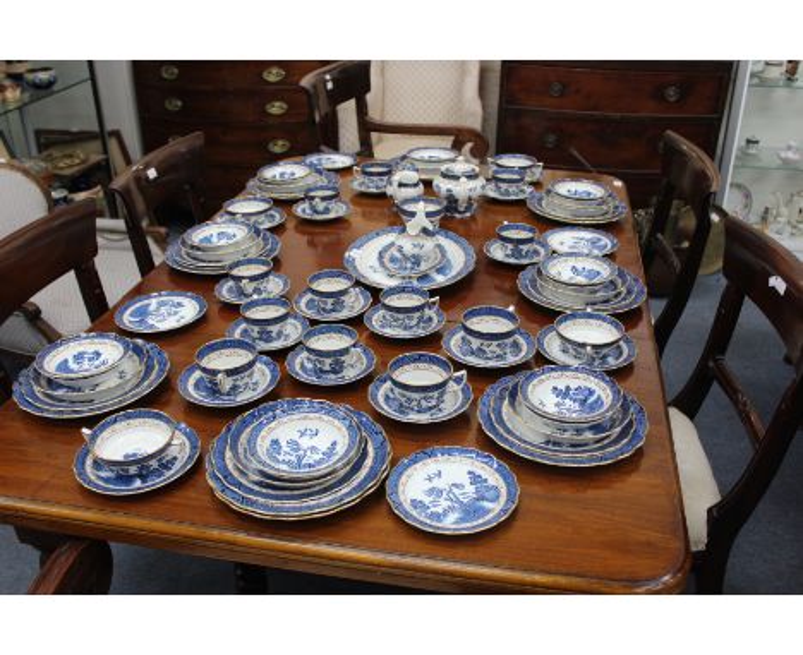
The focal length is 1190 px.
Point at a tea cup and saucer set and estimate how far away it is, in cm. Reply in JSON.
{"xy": [134, 453], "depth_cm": 181.7}
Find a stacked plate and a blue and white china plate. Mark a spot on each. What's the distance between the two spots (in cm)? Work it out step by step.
Stacked plate: pixel (297, 460), depth ≈ 177.7 cm
Blue and white china plate: pixel (294, 499), depth ≈ 171.1 cm
Difference in the image plane ≈ 4.9 cm
Depth difference = 177.7 - 171.1 = 6.6 cm
Distance = √(difference in the image plane² + depth difference²) = √(4.9² + 6.6²) = 8.2 cm
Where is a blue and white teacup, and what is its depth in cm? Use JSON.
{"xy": [421, 381], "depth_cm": 195.8}
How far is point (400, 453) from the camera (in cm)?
182.6
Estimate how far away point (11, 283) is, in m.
2.14
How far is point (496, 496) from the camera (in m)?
1.73
